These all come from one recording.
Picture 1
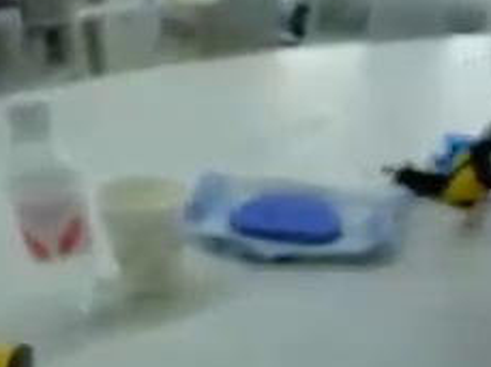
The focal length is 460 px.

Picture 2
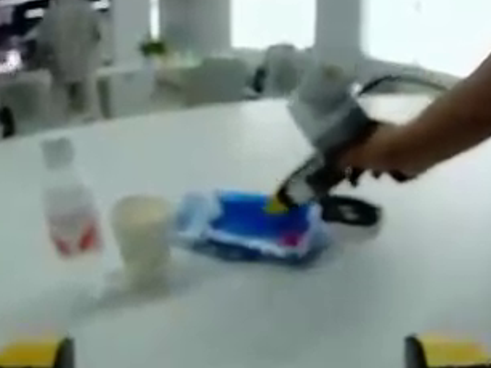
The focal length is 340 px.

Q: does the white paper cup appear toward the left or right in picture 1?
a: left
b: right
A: a
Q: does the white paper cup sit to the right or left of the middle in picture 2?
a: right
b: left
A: b
